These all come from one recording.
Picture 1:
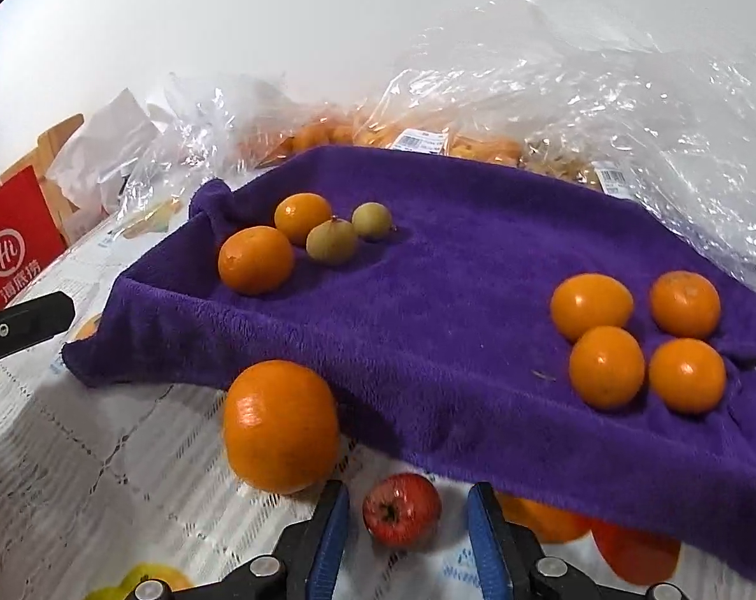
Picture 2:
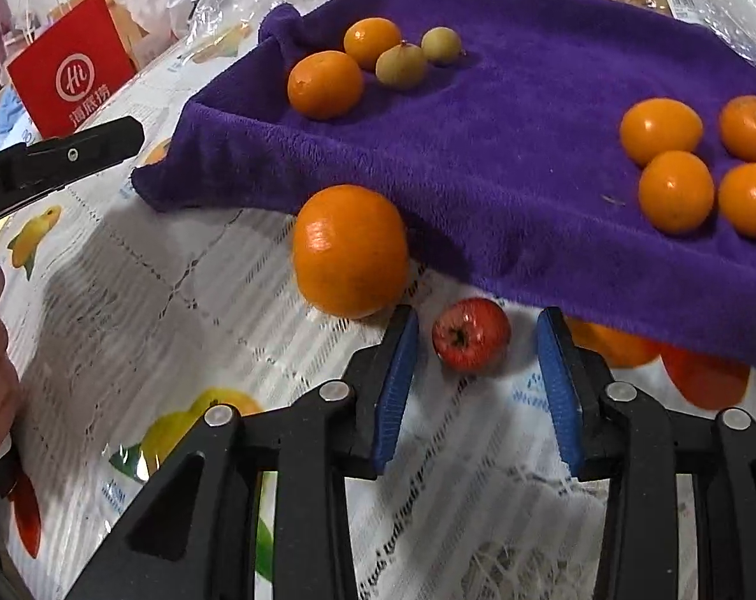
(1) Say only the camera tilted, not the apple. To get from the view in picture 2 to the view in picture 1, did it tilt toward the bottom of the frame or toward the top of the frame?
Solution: toward the top of the frame
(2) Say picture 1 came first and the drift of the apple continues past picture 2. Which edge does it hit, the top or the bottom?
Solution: the top
